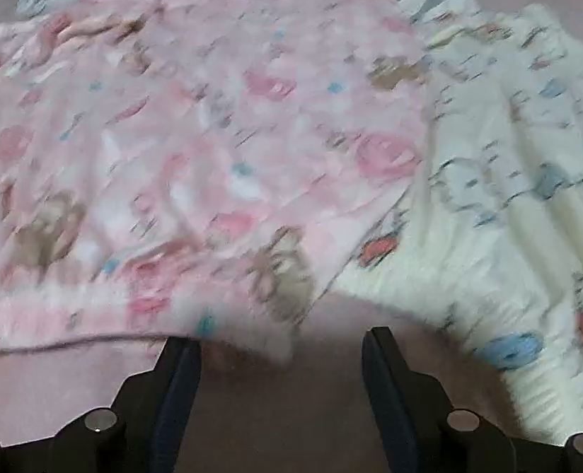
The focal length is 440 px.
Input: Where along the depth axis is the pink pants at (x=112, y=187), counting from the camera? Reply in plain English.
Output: Around 0.145m.
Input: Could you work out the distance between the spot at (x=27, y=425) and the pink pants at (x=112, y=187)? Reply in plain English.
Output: 0.086m or so.
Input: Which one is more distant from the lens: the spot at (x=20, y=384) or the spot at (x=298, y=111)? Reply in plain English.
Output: The farther one is the spot at (x=298, y=111).
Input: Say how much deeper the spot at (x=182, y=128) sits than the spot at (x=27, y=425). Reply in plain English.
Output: Roughly 0.069m farther from the camera.
